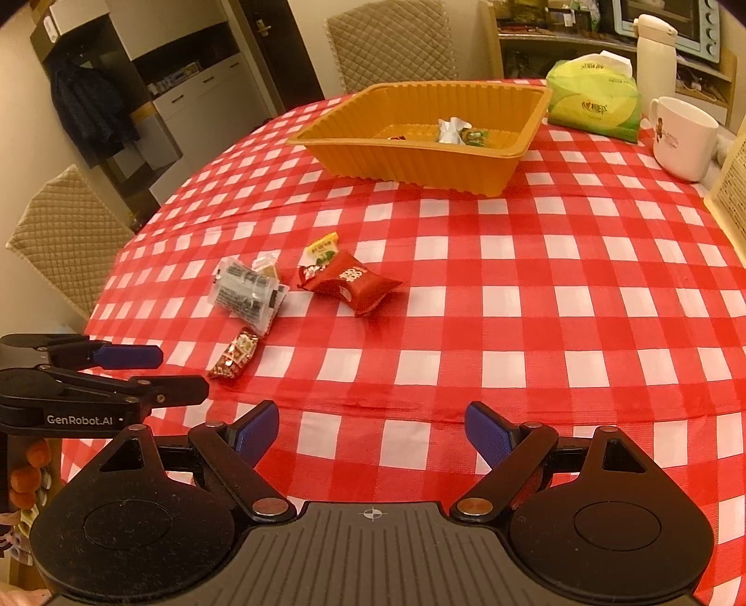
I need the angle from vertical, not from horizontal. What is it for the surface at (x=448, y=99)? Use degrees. 15
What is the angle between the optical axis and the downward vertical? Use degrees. 42
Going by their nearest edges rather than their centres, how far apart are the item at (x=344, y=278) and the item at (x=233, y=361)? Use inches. 2.1
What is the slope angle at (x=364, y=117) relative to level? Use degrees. 75
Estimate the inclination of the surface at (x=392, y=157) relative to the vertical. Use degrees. 17
